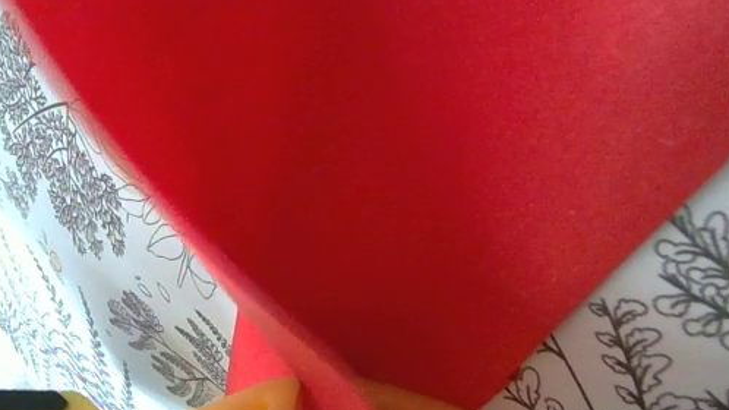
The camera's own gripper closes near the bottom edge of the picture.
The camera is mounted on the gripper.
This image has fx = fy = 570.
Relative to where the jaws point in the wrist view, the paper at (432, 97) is 0.053 metres up.
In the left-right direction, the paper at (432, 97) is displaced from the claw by 0.012 metres to the right.
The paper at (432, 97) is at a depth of 0.066 metres.
